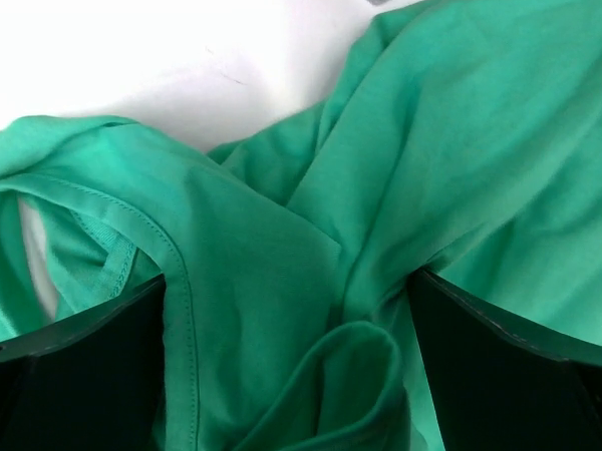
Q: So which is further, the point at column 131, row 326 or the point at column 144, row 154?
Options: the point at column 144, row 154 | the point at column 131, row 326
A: the point at column 144, row 154
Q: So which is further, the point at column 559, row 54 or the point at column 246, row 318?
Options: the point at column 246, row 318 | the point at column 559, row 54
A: the point at column 559, row 54
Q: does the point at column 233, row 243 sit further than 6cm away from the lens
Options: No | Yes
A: Yes
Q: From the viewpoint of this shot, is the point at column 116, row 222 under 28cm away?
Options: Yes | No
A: Yes
